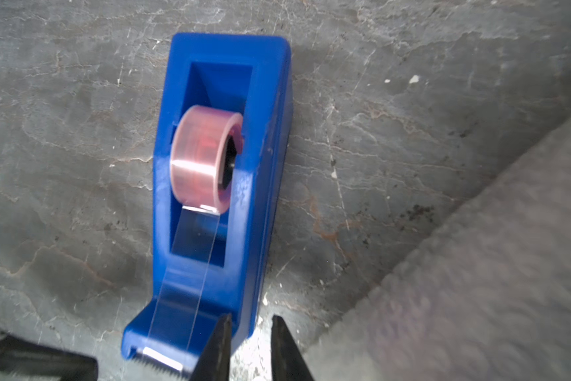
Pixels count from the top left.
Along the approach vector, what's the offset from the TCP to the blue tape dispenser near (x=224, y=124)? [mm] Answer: 33 mm
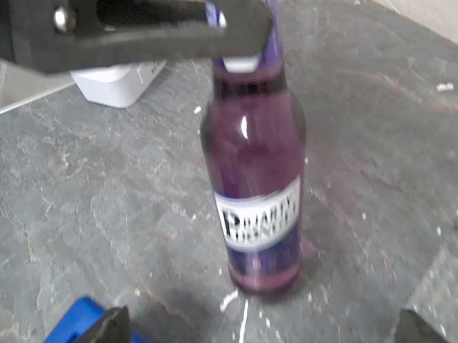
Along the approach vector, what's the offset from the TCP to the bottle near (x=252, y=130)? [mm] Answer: 51 mm
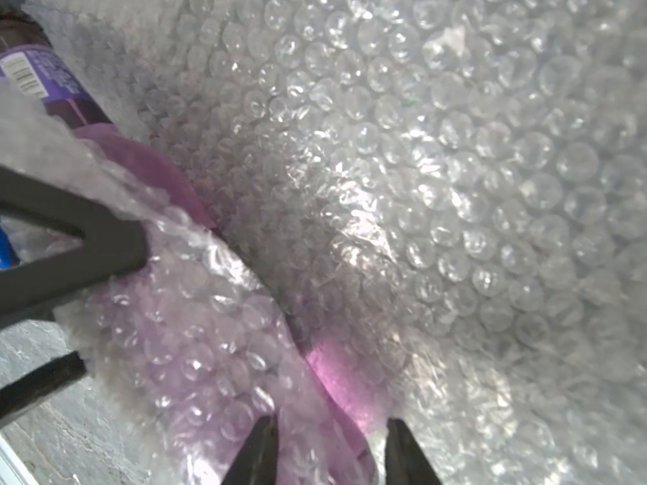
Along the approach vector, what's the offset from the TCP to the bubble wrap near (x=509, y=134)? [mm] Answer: 41 mm
